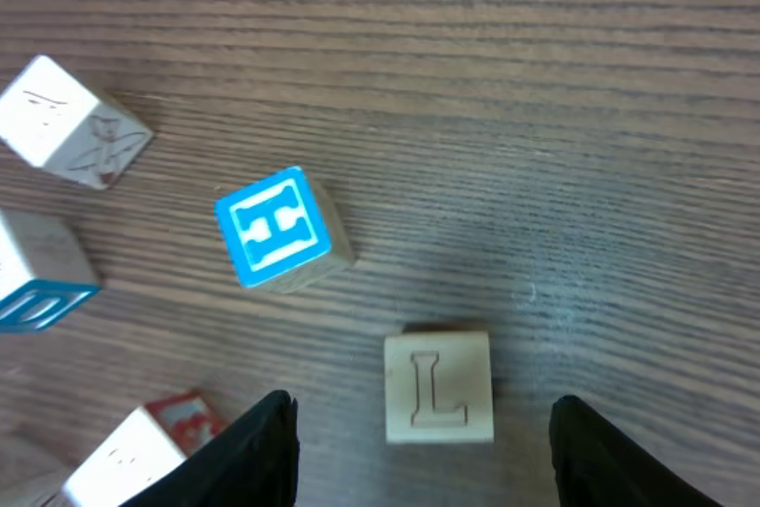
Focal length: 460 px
1. relative position of the pale wooden cube at <62, 124> wrt fingertips in gripper coords
left by 12.5 cm; up by 4.7 cm; forward by 8.2 cm
